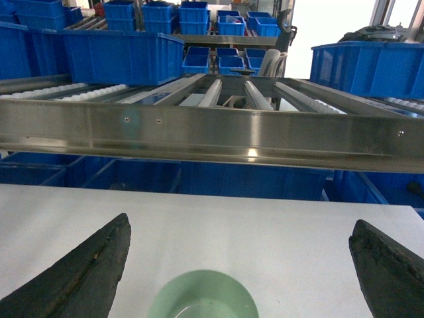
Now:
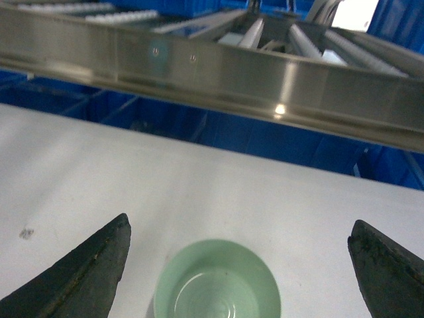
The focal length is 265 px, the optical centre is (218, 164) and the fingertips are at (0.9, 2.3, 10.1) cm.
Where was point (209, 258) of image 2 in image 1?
[193, 290]
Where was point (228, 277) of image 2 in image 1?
[213, 306]
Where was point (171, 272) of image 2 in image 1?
[159, 307]
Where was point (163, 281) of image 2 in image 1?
[152, 315]
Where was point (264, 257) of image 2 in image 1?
[243, 283]
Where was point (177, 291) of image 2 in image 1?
out of view
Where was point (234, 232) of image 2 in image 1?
[213, 265]
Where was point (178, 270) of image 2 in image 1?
[165, 305]
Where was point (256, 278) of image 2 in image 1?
[237, 302]
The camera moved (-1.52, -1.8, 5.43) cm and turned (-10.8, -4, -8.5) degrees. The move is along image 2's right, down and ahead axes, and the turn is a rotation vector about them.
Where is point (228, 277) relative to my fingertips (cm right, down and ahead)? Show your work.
Same point in image 1: (213, 306)
Lens distortion: small
Without the rotation = (213, 306) rotated by (10.8, 4, 8.5) degrees = (215, 246)
Parallax in y = 246 − 277 = -31 px
Pixels from centre = 246 − 164 = 82 px
Depth = (focal length × move down − pixels from centre × move ahead) / parallax = (265 × (-1.8) − 82 × 5.43) / (-31) = (-477 − 445.26) / (-31) = -922.26 / (-31) = 29.8 cm
Right of the camera ≈ 1.2 cm
Down from the camera ≈ 12.8 cm
Offset = (right, down, depth) − fingertips = (1.2, 12.8, 29.8) − (0.9, 2.3, 10.1) = (0.3, 10.5, 19.7) cm
Would closing now pinch that exact spot? no
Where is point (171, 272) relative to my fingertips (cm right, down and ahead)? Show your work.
Same point in image 1: (159, 307)
Lens distortion: small
Without the rotation = (159, 307) rotated by (10.8, 4, 8.5) degrees = (167, 239)
Parallax in y = 239 − 272 = -33 px
Pixels from centre = 239 − 164 = 75 px
Depth = (focal length × move down − pixels from centre × move ahead) / parallax = (265 × (-1.8) − 75 × 5.43) / (-33) = (-477 − 407.25) / (-33) = -884.25 / (-33) = 26.8 cm
Right of the camera ≈ -4.8 cm
Down from the camera ≈ 11.1 cm
Offset = (right, down, depth) − fingertips = (-4.8, 11.1, 26.8) − (0.9, 2.3, 10.1) = (-5.7, 8.8, 16.7) cm
Would closing now pinch that exact spot? no
